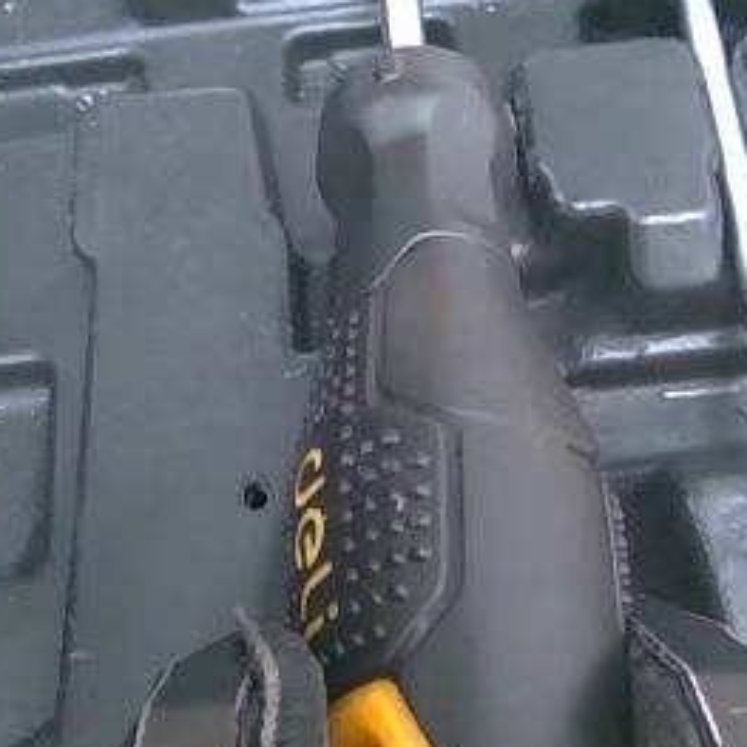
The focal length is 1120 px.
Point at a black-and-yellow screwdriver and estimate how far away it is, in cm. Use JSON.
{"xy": [458, 575], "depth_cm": 8.4}
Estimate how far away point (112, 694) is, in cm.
11.7
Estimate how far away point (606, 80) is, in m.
0.138
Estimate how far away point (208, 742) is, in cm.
7.2
